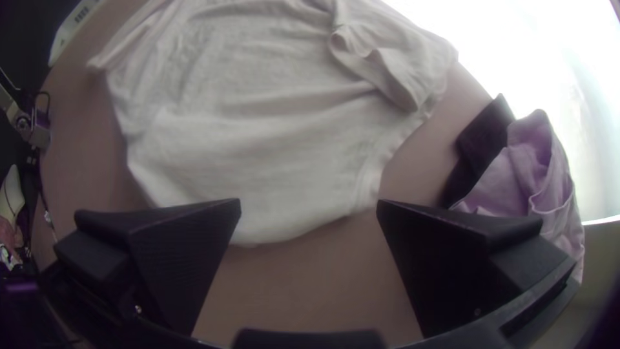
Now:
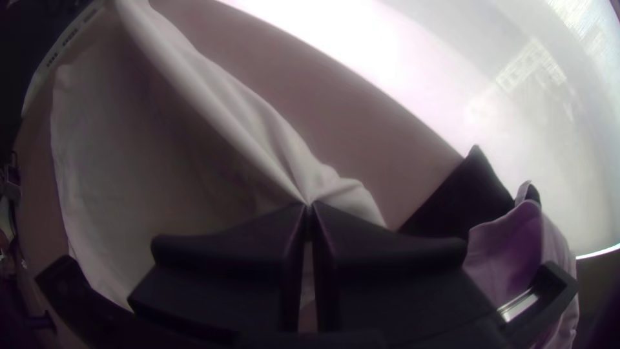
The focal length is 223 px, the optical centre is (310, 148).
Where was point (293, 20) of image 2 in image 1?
out of view
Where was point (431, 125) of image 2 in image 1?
[473, 76]
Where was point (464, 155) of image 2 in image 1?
[493, 97]
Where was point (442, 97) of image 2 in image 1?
[478, 60]
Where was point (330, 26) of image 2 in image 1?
out of view
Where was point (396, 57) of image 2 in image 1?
[448, 29]
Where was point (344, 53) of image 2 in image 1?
[416, 19]
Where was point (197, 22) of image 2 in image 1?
out of view
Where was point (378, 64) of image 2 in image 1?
[438, 31]
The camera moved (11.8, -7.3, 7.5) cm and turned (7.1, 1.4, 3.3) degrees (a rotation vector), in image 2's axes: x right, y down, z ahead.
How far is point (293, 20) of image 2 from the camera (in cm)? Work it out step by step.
Same point in image 1: out of view, so can't triangulate
Estimated depth ≈ 27.4 cm
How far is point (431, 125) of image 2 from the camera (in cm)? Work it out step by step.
Same point in image 1: (473, 76)
Lens distortion: too large to triangulate
Estimated depth ≈ 22.8 cm
